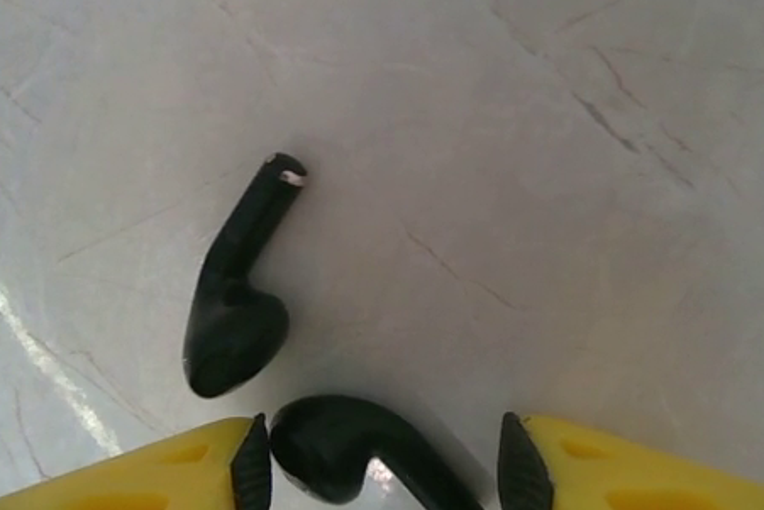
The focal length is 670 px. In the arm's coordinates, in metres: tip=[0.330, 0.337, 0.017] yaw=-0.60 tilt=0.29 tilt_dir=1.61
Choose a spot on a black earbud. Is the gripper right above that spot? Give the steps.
Black earbud: at (236, 329)
Going straight down, the gripper lands at: (383, 451)
Offset right in the image ≈ -0.018 m
Offset up in the image ≈ 0.021 m
Image right, in the arm's axes = (cos(yaw), sin(yaw)) = (cos(-0.60), sin(-0.60)) = (0.825, -0.565)
Image up, in the arm's axes = (-sin(yaw), cos(yaw)) = (0.565, 0.825)
Move = offset right * image right + offset up * image up = -0.018 * (0.825, -0.565) + 0.021 * (0.565, 0.825) = (-0.003, 0.027) m
New position = tip + move = (0.330, 0.337) + (-0.003, 0.027) = (0.327, 0.364) m
Distance to move = sqrt((-0.003)^2 + 0.027^2) = 0.027 m
Lined up (within 0.02 m)? 0.027 >= 0.02, so no
